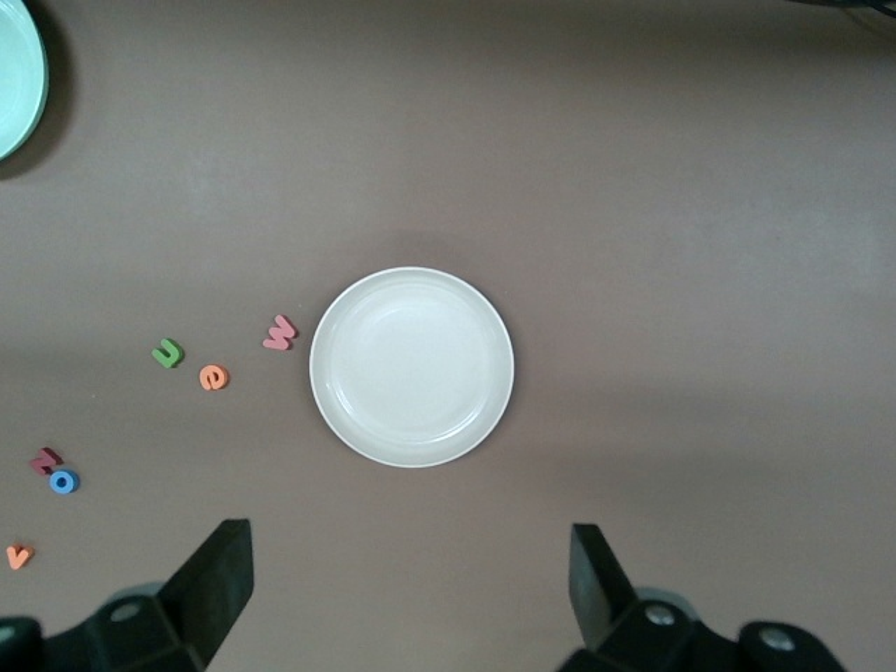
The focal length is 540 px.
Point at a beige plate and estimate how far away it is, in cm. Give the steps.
Position in the image: (412, 367)
Endpoints: (310, 368), (514, 368)
Apparent span = 514 - 310 = 204 px
Actual span ~ 20.2 cm
Depth = focal length * actual span / apparent span = 540 * 20.2 / 204 = 53.5 cm
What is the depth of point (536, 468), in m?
0.569
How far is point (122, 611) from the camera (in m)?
0.104
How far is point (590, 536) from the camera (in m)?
0.135
